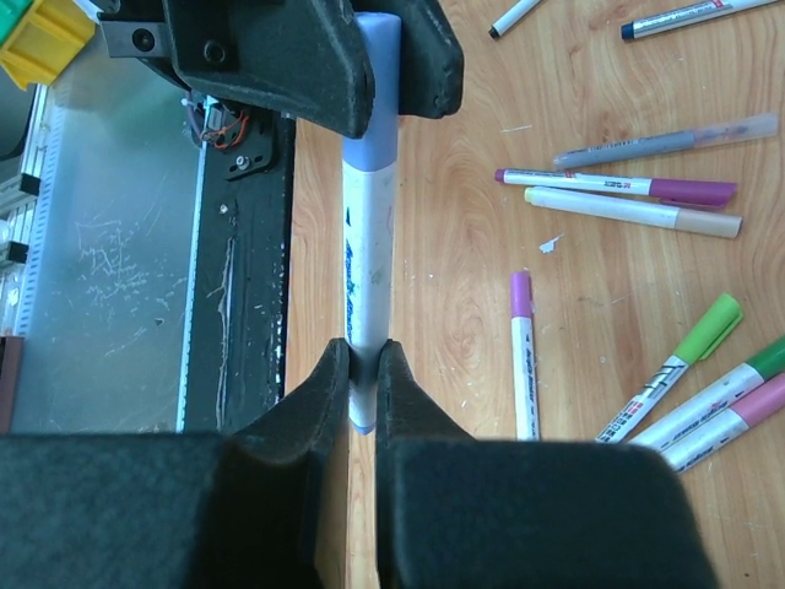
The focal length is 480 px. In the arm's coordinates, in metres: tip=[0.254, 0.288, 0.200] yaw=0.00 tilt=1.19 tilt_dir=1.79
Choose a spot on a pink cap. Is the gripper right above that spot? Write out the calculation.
Pink cap: at (519, 281)
Going straight down, the gripper lands at: (512, 387)
Gap right in the picture ≈ 0.010 m
Gap up in the picture ≈ 0.068 m
Picture right, in the arm's axes = (cos(yaw), sin(yaw)) = (cos(0.00), sin(0.00)) = (1.000, 0.000)
Picture up, in the arm's axes = (-sin(yaw), cos(yaw)) = (0.000, 1.000)
Move = gap right · picture right + gap up · picture up = 0.010 · (1.000, 0.000) + 0.068 · (0.000, 1.000) = (0.010, 0.068) m
Goal = tip + move = (0.254, 0.288) + (0.010, 0.068) = (0.264, 0.356) m
Length of the move = √(0.010² + 0.068²) = 0.069 m
Lined up (within 0.02 m)? 0.069 ≥ 0.02, so no
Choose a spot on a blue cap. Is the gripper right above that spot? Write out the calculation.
Blue cap: at (372, 152)
Going straight down, the gripper lands at: (512, 387)
Gap right in the picture ≈ 0.029 m (measured in the arm's xy plane; from this camera angle, the point appears left of the landing spot)
Gap up in the picture ≈ 0.037 m
Picture right, in the arm's axes = (cos(yaw), sin(yaw)) = (cos(0.00), sin(0.00)) = (1.000, 0.000)
Picture up, in the arm's axes = (-sin(yaw), cos(yaw)) = (0.000, 1.000)
Move = gap right · picture right + gap up · picture up = 0.029 · (1.000, 0.000) + 0.037 · (0.000, 1.000) = (0.029, 0.037) m
Goal = tip + move = (0.254, 0.288) + (0.029, 0.037) = (0.283, 0.325) m
Length of the move = √(0.029² + 0.037²) = 0.047 m
Lined up (within 0.02 m)? 0.047 ≥ 0.02, so no
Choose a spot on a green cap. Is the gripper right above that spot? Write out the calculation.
Green cap: at (724, 315)
Going straight down, the gripper lands at: (512, 387)
Gap right in the picture ≈ 0.117 m
Gap up in the picture ≈ 0.033 m
Picture right, in the arm's axes = (cos(yaw), sin(yaw)) = (cos(0.00), sin(0.00)) = (1.000, 0.000)
Picture up, in the arm's axes = (-sin(yaw), cos(yaw)) = (0.000, 1.000)
Move = gap right · picture right + gap up · picture up = 0.117 · (1.000, 0.000) + 0.033 · (0.000, 1.000) = (0.117, 0.033) m
Goal = tip + move = (0.254, 0.288) + (0.117, 0.033) = (0.371, 0.321) m
Length of the move = √(0.117² + 0.033²) = 0.122 m
Lined up (within 0.02 m)? 0.122 ≥ 0.02, so no
